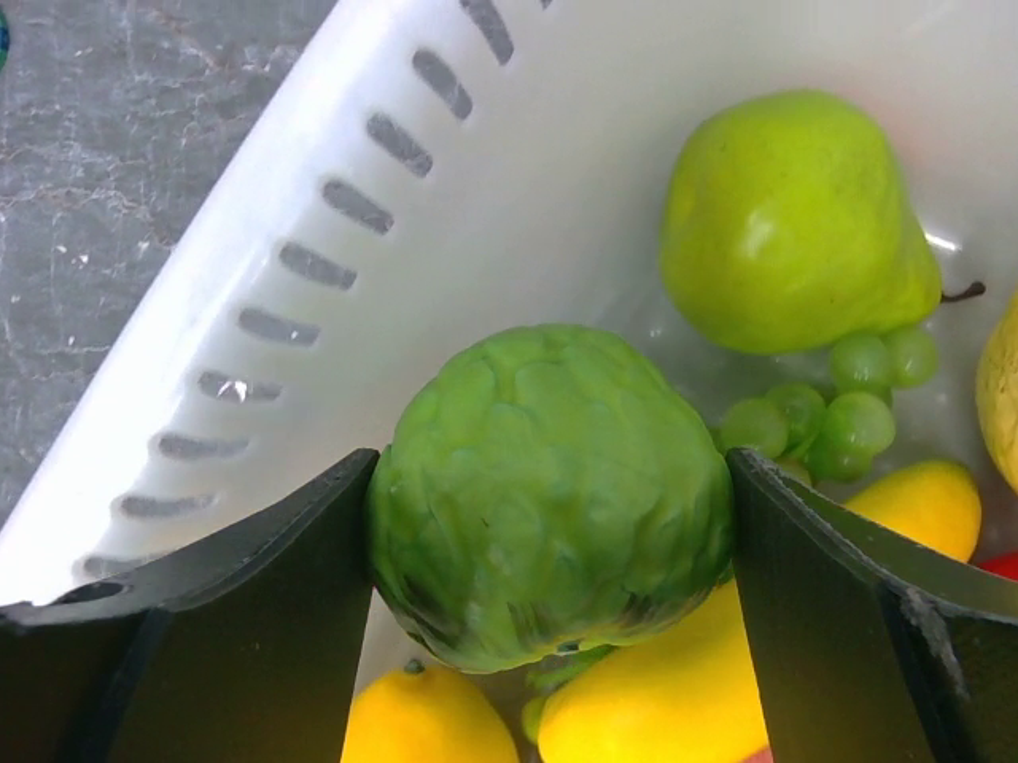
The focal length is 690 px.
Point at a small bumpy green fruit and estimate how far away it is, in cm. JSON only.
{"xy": [549, 509], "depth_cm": 11.2}
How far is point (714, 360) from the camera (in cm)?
23.7
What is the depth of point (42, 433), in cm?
27.2
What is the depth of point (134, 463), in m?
0.105
